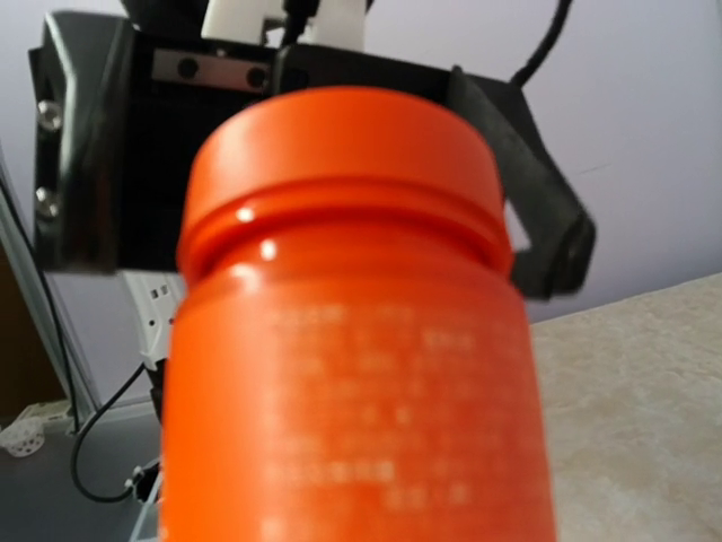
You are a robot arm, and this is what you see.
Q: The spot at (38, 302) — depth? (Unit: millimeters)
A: 734
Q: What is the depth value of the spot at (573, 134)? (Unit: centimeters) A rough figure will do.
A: 73
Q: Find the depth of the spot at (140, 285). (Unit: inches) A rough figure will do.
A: 19
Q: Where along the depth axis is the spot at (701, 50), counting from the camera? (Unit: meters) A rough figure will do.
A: 0.70
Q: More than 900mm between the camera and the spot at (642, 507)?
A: no
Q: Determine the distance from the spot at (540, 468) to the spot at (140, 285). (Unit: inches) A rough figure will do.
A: 19
